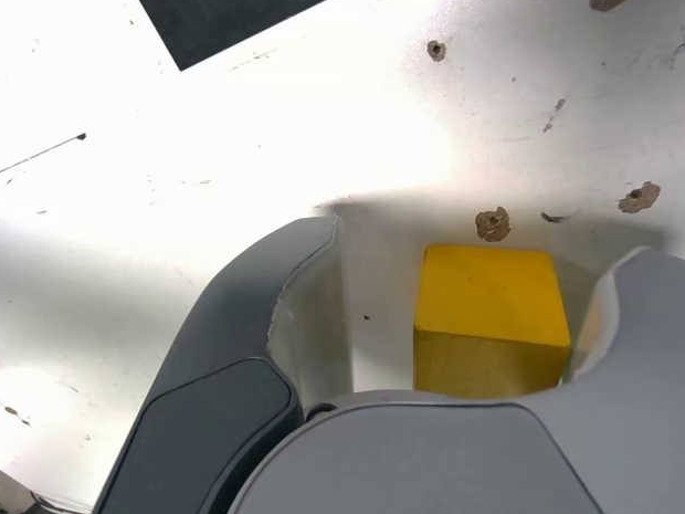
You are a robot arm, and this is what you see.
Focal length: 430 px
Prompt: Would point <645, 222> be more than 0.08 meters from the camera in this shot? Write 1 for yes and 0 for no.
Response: 1

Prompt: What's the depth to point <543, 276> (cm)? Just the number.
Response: 12.6

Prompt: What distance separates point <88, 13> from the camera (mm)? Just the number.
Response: 126

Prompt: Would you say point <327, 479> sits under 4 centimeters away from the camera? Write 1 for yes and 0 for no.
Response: 0

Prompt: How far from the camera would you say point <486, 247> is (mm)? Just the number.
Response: 144

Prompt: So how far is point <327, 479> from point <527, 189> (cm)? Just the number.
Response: 10.6

